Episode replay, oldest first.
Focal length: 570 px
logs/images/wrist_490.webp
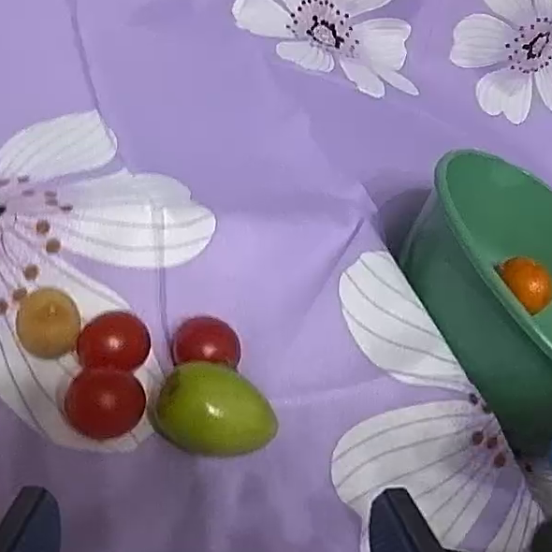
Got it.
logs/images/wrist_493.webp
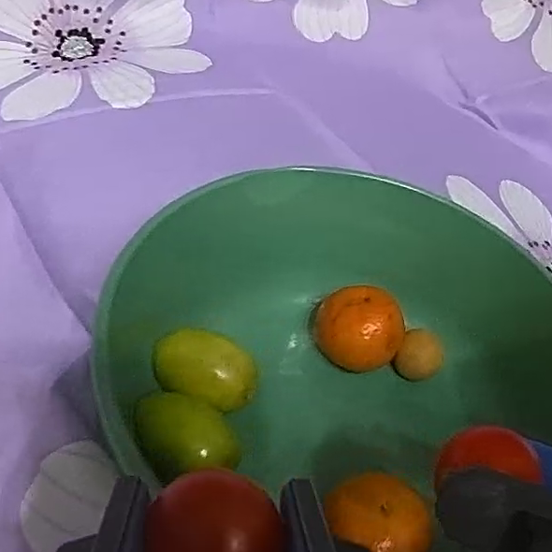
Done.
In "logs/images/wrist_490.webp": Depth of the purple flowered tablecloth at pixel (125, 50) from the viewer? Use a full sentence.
The camera is separated from the purple flowered tablecloth at pixel (125, 50) by 390mm.
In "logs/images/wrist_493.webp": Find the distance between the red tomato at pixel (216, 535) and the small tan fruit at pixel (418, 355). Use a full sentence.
The 3D distance between the red tomato at pixel (216, 535) and the small tan fruit at pixel (418, 355) comes to 197mm.
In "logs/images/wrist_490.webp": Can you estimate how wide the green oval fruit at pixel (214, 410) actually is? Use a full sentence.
To grasp the green oval fruit at pixel (214, 410), the gripper must open about 44mm.
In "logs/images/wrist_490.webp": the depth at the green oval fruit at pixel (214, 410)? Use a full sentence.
Measured from the camera, the green oval fruit at pixel (214, 410) is 203mm away.
